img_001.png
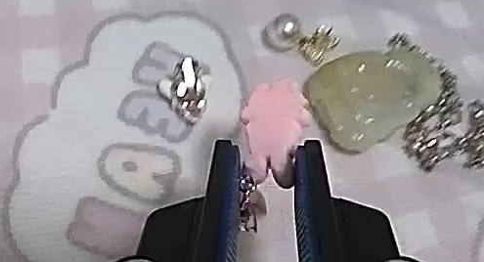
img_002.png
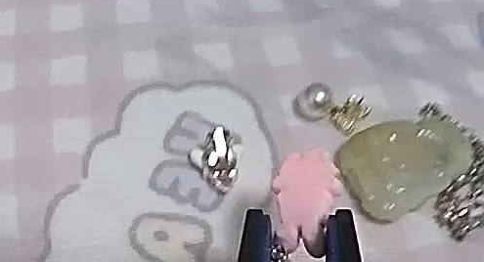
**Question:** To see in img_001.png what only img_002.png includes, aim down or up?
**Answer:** up

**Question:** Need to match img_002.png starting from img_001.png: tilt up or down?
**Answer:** up

